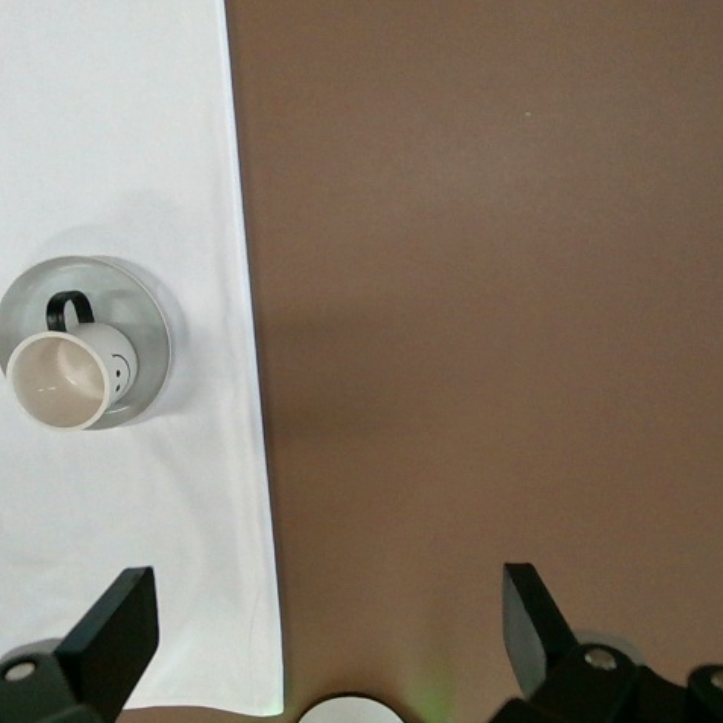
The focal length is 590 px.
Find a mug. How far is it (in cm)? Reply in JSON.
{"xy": [73, 373], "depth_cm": 62.2}
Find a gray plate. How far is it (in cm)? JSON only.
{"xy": [120, 299], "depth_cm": 60.8}
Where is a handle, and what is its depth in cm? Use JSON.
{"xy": [67, 297], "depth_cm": 55.7}
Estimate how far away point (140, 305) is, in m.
0.61
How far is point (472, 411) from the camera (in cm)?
62.8
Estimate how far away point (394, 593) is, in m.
0.68
